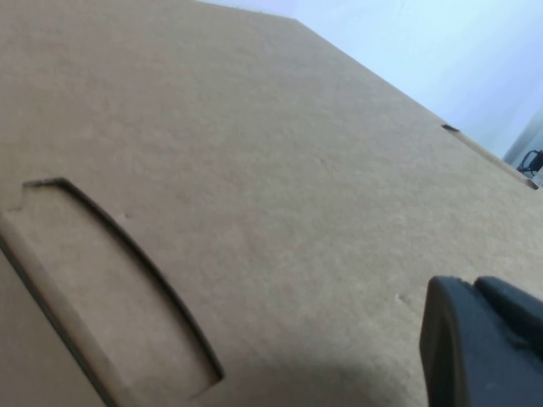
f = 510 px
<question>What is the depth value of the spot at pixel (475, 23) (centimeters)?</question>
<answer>roughly 70.3 cm</answer>
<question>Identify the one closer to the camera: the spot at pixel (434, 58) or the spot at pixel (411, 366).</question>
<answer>the spot at pixel (411, 366)</answer>
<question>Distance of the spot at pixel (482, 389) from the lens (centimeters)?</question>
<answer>roughly 6.8 cm</answer>
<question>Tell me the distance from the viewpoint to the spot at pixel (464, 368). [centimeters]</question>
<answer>roughly 7.5 cm</answer>
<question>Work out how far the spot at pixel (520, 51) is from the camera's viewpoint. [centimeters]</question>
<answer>roughly 83.3 cm</answer>
